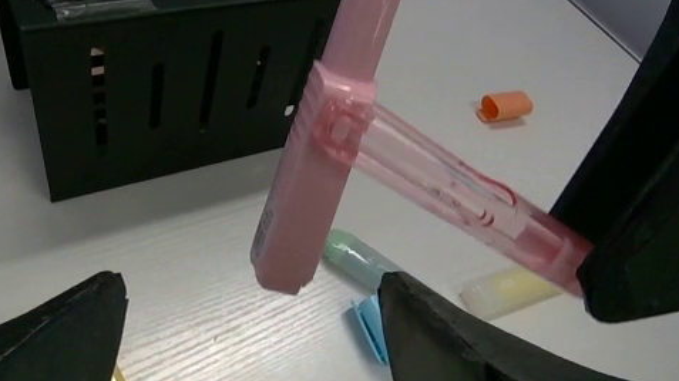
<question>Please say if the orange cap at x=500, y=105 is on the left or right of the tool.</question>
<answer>right</answer>
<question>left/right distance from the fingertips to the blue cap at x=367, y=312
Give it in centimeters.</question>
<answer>6.2 centimeters right</answer>
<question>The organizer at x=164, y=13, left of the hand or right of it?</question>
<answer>left</answer>
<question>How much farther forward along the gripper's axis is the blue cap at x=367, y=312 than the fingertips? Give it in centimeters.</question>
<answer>about 8.0 centimeters</answer>
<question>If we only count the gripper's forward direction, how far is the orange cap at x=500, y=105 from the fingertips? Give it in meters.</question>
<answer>about 0.277 meters</answer>
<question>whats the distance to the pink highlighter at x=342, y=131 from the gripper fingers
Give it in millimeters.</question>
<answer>about 61 millimeters</answer>
